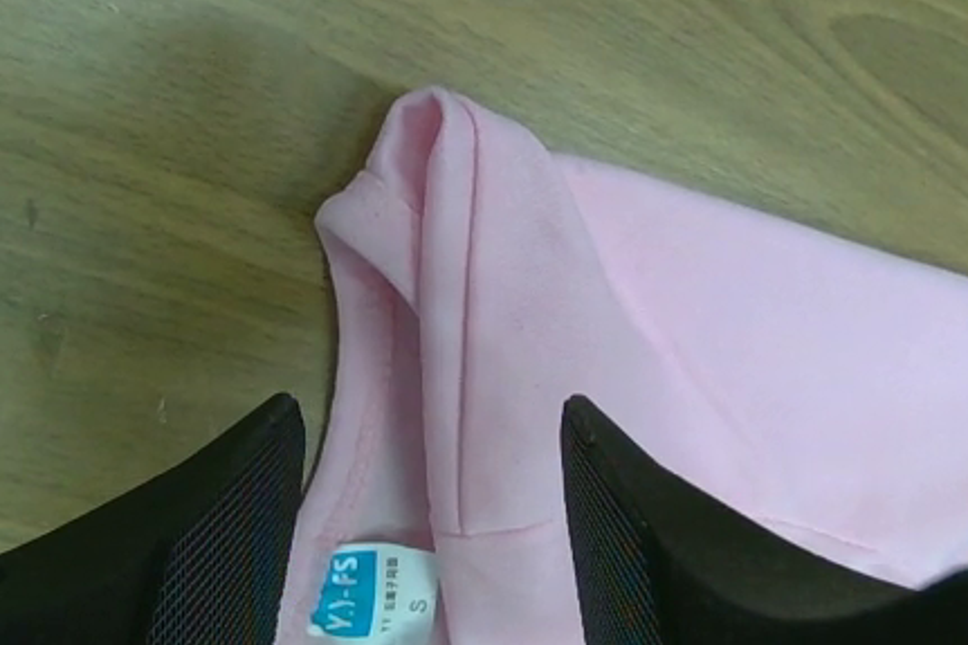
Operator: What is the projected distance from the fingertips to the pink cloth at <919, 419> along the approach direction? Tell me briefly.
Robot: About 0.055 m along the axis.
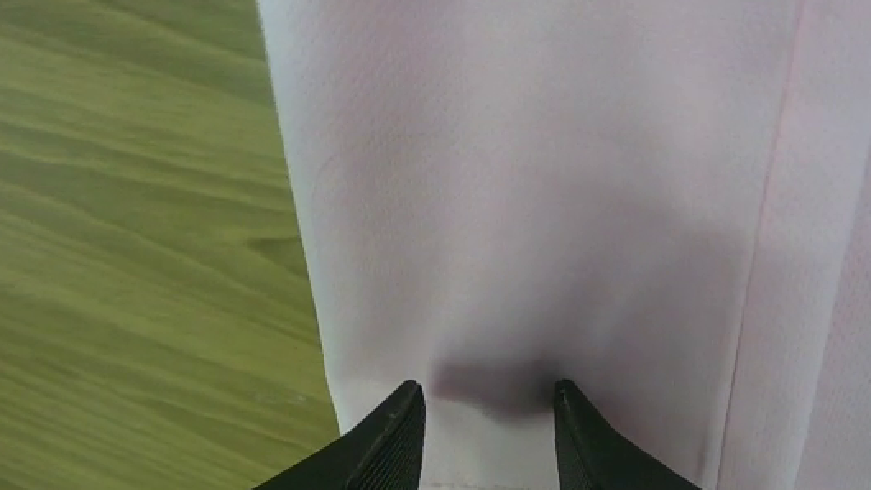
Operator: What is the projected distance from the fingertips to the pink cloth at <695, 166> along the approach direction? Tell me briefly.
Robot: About 0.020 m along the axis.
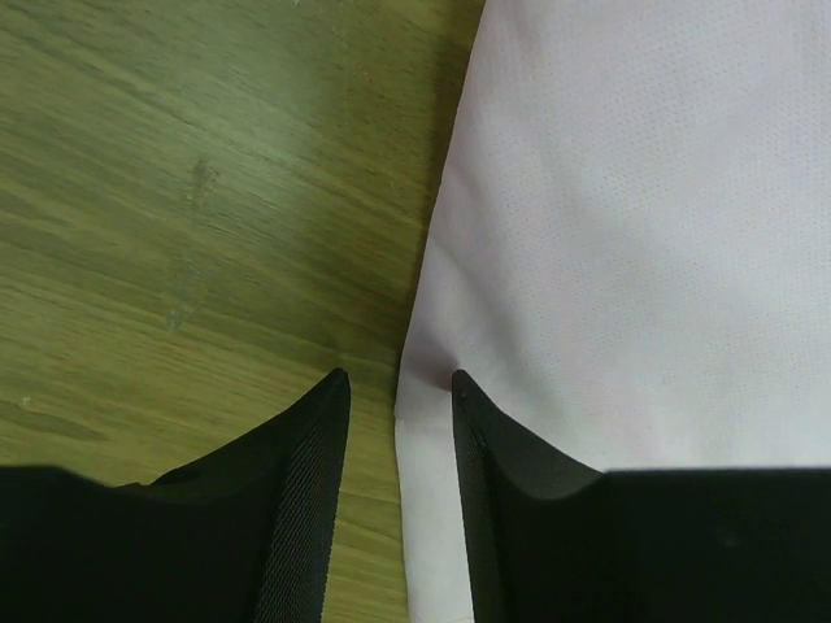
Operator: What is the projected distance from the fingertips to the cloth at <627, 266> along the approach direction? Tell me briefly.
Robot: About 0.019 m along the axis.
